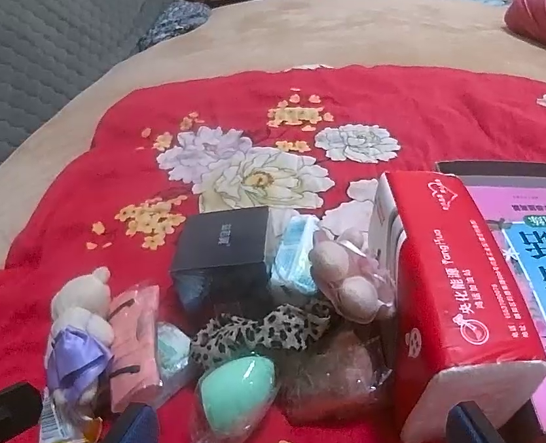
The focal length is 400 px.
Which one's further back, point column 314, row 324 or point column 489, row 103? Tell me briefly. It's point column 489, row 103.
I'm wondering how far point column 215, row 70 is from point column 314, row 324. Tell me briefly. It's about 76.2 cm.
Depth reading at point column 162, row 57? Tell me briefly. It's 107.0 cm away.
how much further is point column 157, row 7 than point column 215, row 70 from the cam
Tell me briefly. Approximately 66.5 cm.
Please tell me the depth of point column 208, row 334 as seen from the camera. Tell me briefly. About 28.5 cm.
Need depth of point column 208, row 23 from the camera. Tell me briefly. Depth: 140.1 cm.
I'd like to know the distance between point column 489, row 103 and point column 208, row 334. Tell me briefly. Straight line: 54.9 cm.
